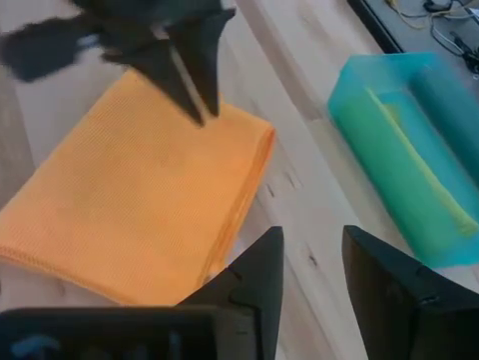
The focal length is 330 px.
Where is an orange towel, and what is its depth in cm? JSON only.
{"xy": [119, 221], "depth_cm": 24.7}
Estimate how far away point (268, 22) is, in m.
0.455
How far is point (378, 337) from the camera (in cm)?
7.7
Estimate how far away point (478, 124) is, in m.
0.435
